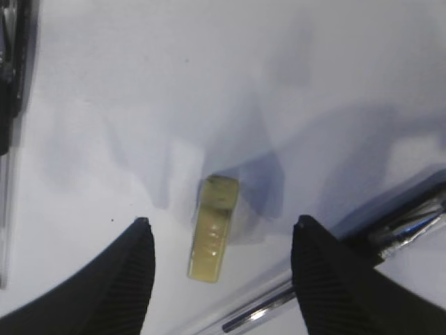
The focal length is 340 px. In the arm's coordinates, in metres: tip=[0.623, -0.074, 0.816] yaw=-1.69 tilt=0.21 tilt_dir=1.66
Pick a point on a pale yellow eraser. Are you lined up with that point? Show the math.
Pale yellow eraser: at (213, 238)
Going straight down, the gripper lands at: (220, 226)
Gap right in the picture ≈ -0.002 m
Gap up in the picture ≈ 0.000 m
Picture right, in the arm's axes = (cos(yaw), sin(yaw)) = (cos(-1.69), sin(-1.69)) = (-0.119, -0.993)
Picture up, in the arm's axes = (-sin(yaw), cos(yaw)) = (0.993, -0.119)
Move = gap right × picture right + gap up × picture up = -0.002 × (-0.119, -0.993) + 0.000 × (0.993, -0.119) = (0.000, 0.002) m
Target = tip + move = (0.623, -0.074) + (0.000, 0.002) = (0.623, -0.072) m
Length of the move = √(0.000² + 0.002²) = 0.002 m
Lined up (within 0.02 m)? 0.002 < 0.02, so yes
